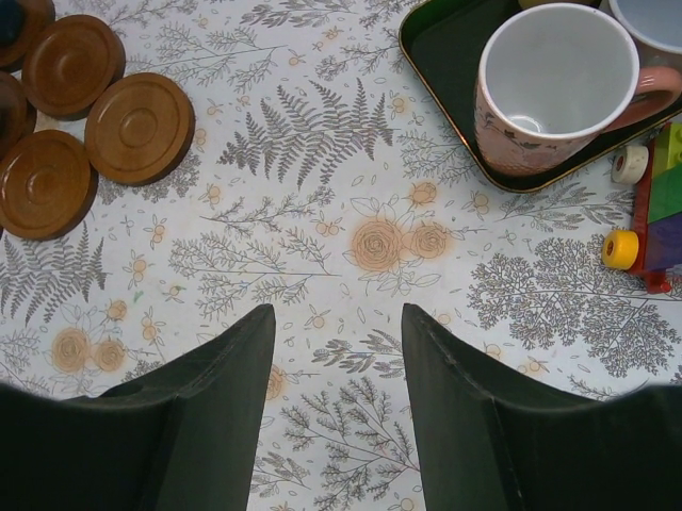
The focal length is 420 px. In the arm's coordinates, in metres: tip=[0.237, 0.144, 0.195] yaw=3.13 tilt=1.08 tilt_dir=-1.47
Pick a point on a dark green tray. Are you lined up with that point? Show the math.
Dark green tray: pixel (443, 32)
Spot straight below the gripper: (387, 329)
Offset right in the picture ≈ 0.053 m
Offset up in the picture ≈ 0.248 m
Picture right, in the arm's axes = (cos(yaw), sin(yaw)) = (cos(3.13), sin(3.13)) = (-1.000, 0.012)
Picture up, in the arm's axes = (-sin(yaw), cos(yaw)) = (-0.012, -1.000)
Move = offset right × picture right + offset up × picture up = 0.053 × (-1.000, 0.012) + 0.248 × (-0.012, -1.000) = (-0.056, -0.247) m
Goal = tip + move = (0.237, 0.144) + (-0.056, -0.247) = (0.181, -0.103) m
Distance to move = √((-0.056)² + (-0.247)²) = 0.253 m
Lined up (within 0.02 m)? 0.253 ≥ 0.02, so no
